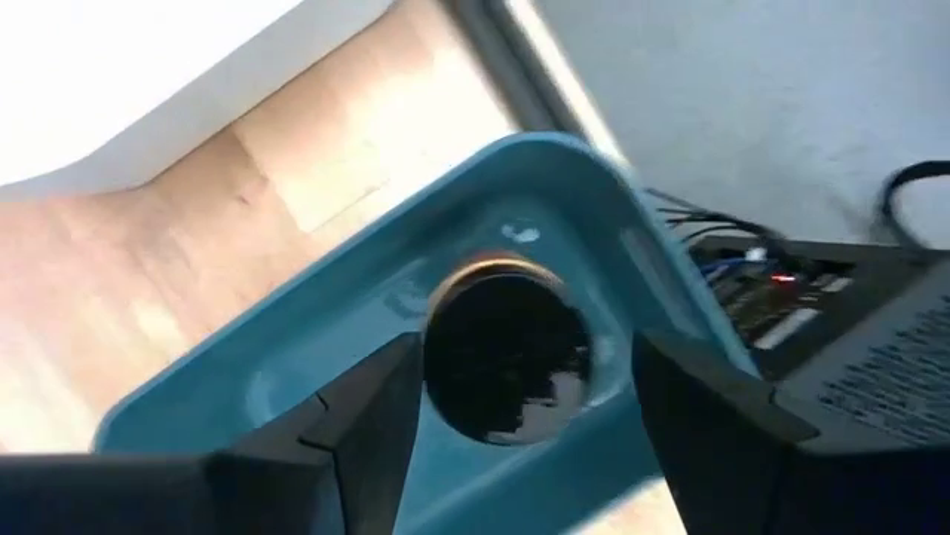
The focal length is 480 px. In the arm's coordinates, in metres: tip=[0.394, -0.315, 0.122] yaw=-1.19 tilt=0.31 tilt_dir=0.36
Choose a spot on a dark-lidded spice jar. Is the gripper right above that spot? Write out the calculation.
Dark-lidded spice jar: pixel (506, 354)
Going straight down, the gripper lands at: (518, 336)
Error right in the image: about -0.003 m
Error up in the image: about -0.005 m
Image right, in the arm's axes = (cos(yaw), sin(yaw)) = (cos(-1.19), sin(-1.19)) = (0.372, -0.928)
Image up, in the arm's axes = (-sin(yaw), cos(yaw)) = (0.928, 0.372)
Move = error right * image right + error up * image up = -0.003 * (0.372, -0.928) + (-0.005) * (0.928, 0.372) = (-0.006, 0.001) m
Goal = tip + move = (0.394, -0.315) + (-0.006, 0.001) = (0.388, -0.314) m
Length of the move = sqrt((-0.006)^2 + 0.001^2) = 0.006 m
Lined up (within 0.02 m)? 0.006 < 0.02, so yes
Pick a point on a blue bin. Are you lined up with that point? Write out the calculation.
Blue bin: pixel (195, 401)
Going straight down, the gripper lands at: (518, 336)
Error right in the image: about -0.124 m
Error up in the image: about -0.039 m
Image right, in the arm's axes = (cos(yaw), sin(yaw)) = (cos(-1.19), sin(-1.19)) = (0.372, -0.928)
Image up, in the arm's axes = (-sin(yaw), cos(yaw)) = (0.928, 0.372)
Move = error right * image right + error up * image up = -0.124 * (0.372, -0.928) + (-0.039) * (0.928, 0.372) = (-0.082, 0.101) m
Goal = tip + move = (0.394, -0.315) + (-0.082, 0.101) = (0.312, -0.214) m
Length of the move = sqrt((-0.082)^2 + 0.101^2) = 0.130 m
Lined up (within 0.02 m)? 0.130 >= 0.02, so no
